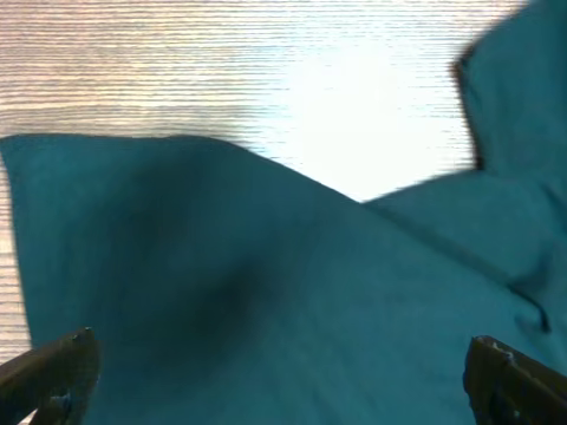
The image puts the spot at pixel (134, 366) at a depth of 29 cm.
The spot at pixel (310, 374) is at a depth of 30 cm.
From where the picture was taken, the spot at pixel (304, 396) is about 30 cm away.
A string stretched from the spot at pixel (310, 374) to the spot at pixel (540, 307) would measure 19 cm.
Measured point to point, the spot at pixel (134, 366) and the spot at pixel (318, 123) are 23 cm apart.
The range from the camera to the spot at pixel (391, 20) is 28 cm.
